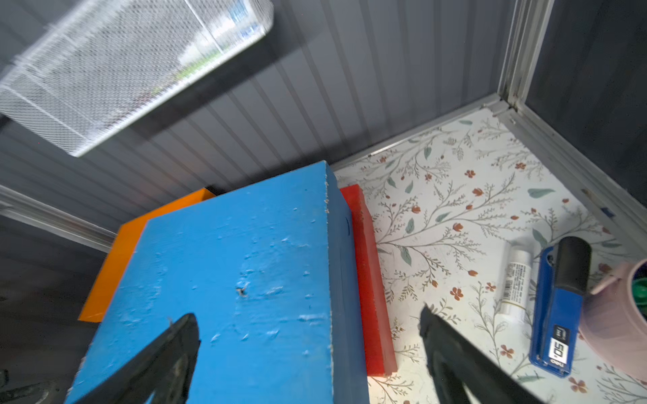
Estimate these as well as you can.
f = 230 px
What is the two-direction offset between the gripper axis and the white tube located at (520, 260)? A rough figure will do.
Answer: The in-plane displacement from the gripper axis to the white tube located at (520, 260) amounts to 289 mm to the right and 127 mm down.
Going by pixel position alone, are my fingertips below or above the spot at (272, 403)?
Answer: The fingertips appear above the spot at (272, 403) in the shot.
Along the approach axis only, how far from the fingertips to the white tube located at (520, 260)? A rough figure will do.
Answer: Moving straight along its axis, the tool tip reaches the level of the white tube after 188 mm.
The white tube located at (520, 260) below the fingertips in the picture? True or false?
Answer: False.
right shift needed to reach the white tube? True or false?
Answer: true
